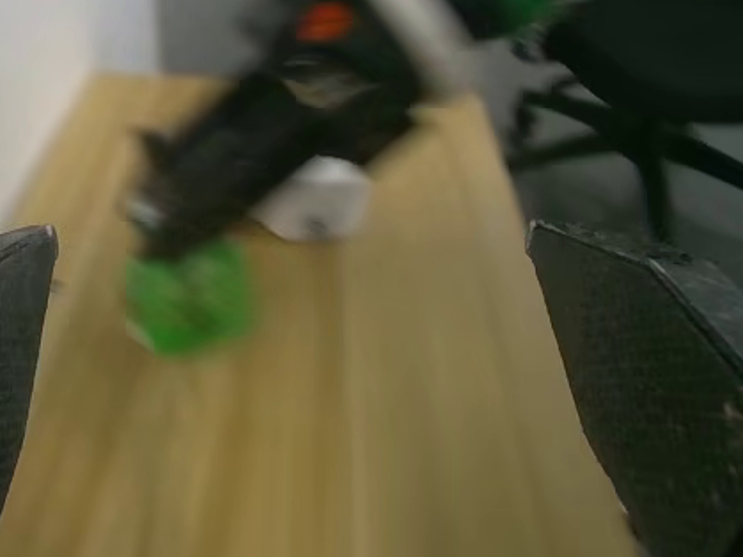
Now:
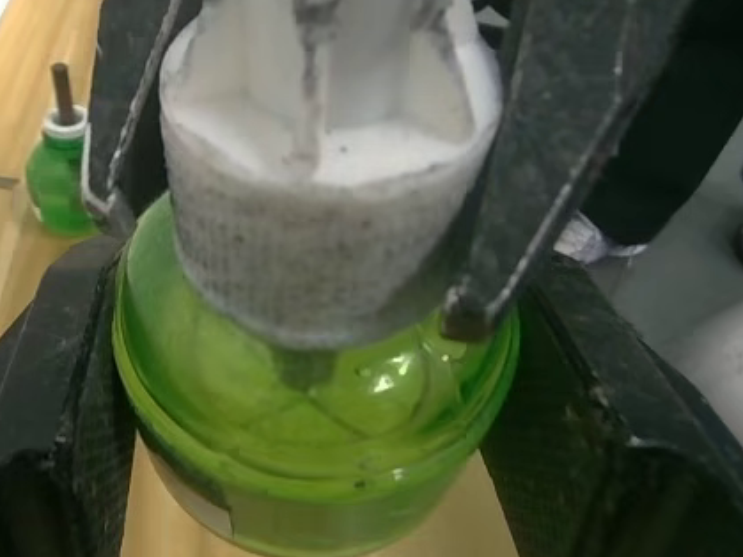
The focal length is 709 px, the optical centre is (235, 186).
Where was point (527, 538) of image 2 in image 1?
on the gripper
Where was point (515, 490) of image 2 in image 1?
on the gripper
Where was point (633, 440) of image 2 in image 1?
on the gripper
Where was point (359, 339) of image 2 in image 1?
out of view
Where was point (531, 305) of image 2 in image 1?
on the gripper
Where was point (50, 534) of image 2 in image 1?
on the gripper
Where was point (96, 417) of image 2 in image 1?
on the gripper
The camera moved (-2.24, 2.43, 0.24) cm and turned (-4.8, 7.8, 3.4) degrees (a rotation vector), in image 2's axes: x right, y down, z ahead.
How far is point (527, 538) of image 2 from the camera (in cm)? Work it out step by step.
In image 1: it moves with the camera, so can't triangulate
Estimated depth ≈ 7.0 cm
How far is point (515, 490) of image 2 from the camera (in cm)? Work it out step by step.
In image 1: it moves with the camera, so can't triangulate
Estimated depth ≈ 7.2 cm
